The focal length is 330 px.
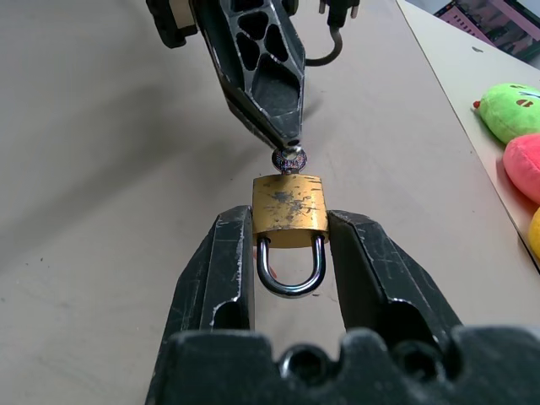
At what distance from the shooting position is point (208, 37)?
0.373ft

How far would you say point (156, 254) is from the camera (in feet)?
0.47

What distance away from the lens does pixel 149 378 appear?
114mm

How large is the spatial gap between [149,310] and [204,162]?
0.08m

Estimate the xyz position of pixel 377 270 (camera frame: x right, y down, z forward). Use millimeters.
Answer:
(23, 14, 68)

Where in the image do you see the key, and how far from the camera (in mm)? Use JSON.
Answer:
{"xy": [288, 159], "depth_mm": 110}

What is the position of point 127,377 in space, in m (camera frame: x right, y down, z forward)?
(-0.047, 0.059, 0.112)

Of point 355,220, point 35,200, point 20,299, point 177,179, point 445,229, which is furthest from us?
point 445,229

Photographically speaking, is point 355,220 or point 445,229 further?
point 445,229

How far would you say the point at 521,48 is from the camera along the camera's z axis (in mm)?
699

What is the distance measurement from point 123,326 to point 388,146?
235mm

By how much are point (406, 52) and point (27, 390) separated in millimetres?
500

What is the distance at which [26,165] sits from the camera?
140 mm

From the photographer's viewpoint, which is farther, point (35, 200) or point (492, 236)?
point (492, 236)

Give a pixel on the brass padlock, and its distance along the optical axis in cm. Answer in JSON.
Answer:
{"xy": [288, 213], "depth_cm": 9.8}

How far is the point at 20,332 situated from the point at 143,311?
0.04 m

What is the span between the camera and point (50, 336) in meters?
0.11

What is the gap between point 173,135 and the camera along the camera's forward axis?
0.18 meters

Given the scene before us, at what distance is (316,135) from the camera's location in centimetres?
24.1
